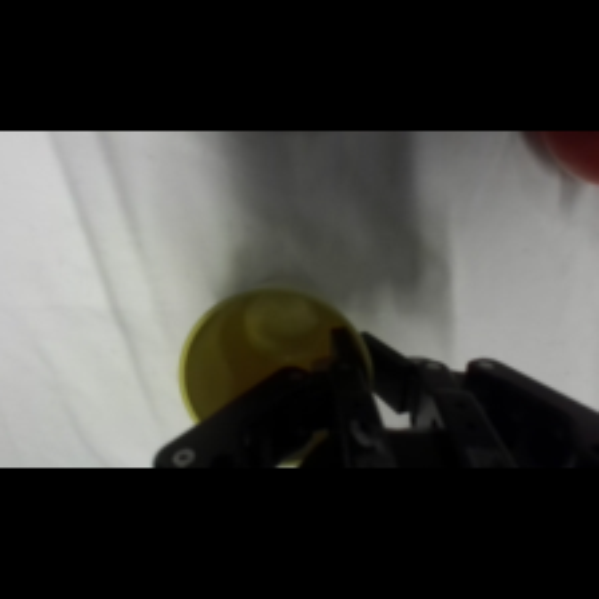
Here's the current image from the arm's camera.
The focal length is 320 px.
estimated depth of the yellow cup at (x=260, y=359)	192 millimeters
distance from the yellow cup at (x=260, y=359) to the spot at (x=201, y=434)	104 millimeters
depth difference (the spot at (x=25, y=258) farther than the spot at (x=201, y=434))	109 millimeters
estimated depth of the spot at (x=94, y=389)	223 millimeters
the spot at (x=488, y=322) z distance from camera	205 millimeters
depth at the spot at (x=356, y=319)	205 millimeters
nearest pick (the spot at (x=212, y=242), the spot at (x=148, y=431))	the spot at (x=212, y=242)
